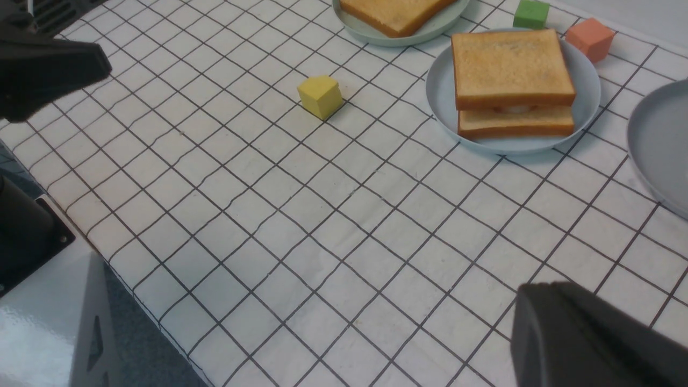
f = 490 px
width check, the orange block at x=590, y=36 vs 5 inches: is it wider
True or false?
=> False.
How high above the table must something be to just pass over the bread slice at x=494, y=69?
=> It reaches 2.0 inches.
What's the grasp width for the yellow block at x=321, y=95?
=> I'd put it at 1.9 inches.
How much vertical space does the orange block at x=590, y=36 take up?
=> It stands 1.3 inches high.
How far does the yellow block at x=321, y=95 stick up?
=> I'd say 1.4 inches.
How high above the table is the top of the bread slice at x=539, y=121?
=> Its top is 0.9 inches up.
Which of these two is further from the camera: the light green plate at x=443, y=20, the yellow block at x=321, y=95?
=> The light green plate is farther.
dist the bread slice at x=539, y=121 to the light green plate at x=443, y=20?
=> About 8.5 inches apart.
